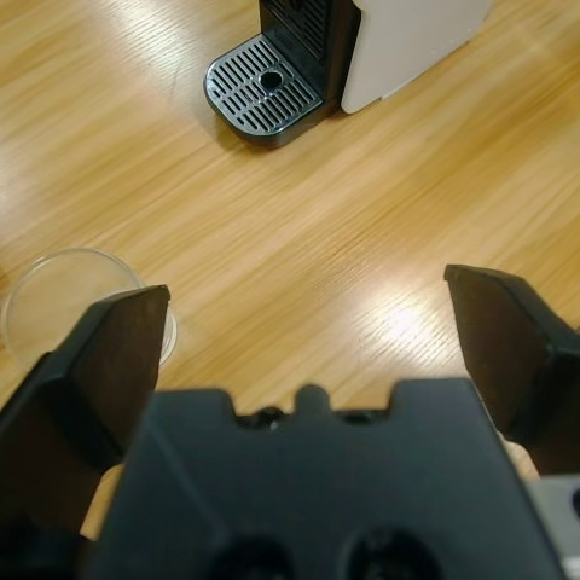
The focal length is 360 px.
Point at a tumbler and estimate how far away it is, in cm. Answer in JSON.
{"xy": [70, 303], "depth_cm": 27.2}
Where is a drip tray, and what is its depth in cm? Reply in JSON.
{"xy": [271, 88], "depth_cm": 29.5}
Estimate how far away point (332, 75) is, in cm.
27.5
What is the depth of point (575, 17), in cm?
37.8
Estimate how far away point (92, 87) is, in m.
0.307
